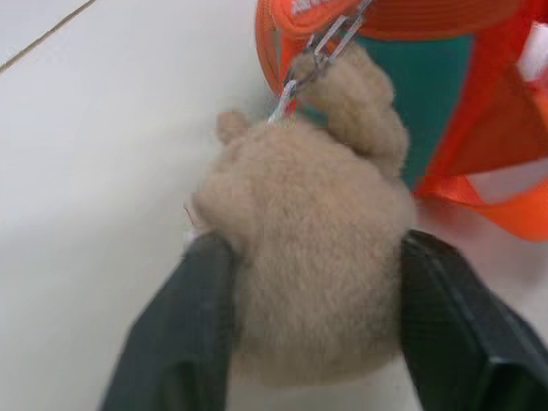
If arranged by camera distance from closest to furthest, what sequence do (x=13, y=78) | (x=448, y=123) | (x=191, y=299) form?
(x=191, y=299)
(x=448, y=123)
(x=13, y=78)

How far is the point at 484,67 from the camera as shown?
0.355 feet

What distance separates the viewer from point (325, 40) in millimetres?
99

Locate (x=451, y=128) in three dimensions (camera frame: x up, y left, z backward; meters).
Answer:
(0.024, -0.055, -0.125)

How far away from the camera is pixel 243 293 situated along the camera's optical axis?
0.083 meters

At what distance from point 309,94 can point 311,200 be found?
0.027 m

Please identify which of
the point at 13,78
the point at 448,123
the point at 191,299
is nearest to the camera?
the point at 191,299

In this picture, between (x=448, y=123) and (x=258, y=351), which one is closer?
(x=258, y=351)

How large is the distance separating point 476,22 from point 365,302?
0.075 m

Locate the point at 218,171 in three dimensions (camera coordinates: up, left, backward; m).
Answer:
(0.008, 0.013, -0.093)

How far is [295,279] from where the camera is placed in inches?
3.24

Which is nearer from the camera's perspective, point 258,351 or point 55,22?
point 258,351

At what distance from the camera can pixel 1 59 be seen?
19.2 centimetres

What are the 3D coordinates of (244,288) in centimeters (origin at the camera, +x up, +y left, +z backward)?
(-1.8, 0.6, -8.3)

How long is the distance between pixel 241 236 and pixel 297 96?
0.127 ft

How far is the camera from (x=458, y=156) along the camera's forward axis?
0.134m

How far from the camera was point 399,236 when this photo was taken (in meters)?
0.088

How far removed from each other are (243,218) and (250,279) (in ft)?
0.043

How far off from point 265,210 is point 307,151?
0.018 metres

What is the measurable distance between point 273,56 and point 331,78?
5.2 centimetres

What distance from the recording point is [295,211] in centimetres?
8.7

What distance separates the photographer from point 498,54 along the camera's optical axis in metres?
0.106
